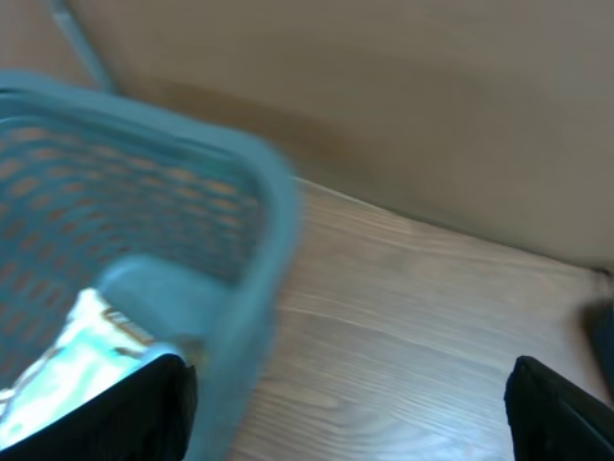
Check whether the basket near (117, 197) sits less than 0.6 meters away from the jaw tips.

Yep.

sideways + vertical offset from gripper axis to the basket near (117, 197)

Left by 0.215 meters and down by 0.074 meters.

